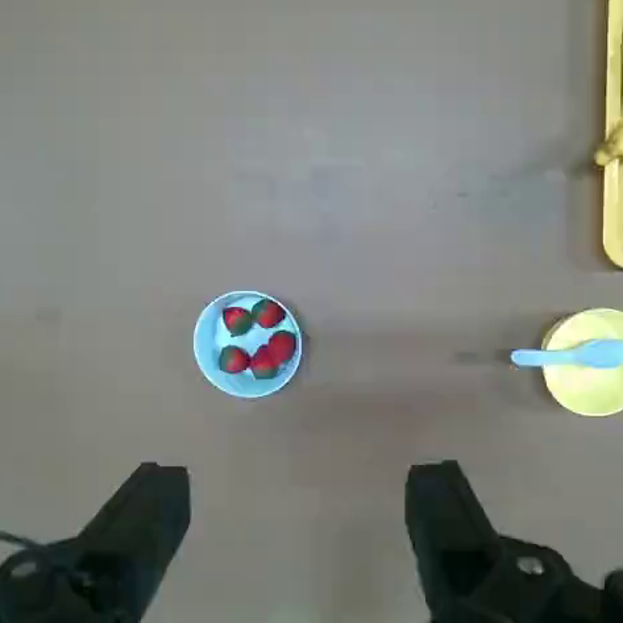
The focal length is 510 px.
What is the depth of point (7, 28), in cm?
56.4
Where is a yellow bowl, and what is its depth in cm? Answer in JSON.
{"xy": [586, 391], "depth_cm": 57.0}
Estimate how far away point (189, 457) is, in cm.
62.9
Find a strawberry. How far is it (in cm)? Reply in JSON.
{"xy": [268, 312], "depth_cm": 56.5}
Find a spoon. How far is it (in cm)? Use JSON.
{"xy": [595, 353], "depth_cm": 55.5}
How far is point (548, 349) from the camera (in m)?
0.546
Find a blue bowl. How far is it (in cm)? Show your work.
Location: (212, 336)
Endpoints: (194, 344), (302, 344)
Span in the image = 302 - 194 = 108 px
True span ~ 12.0 cm
Depth = focal length * true span / span in the image = 510 * 12.0 / 108 = 56.7 cm
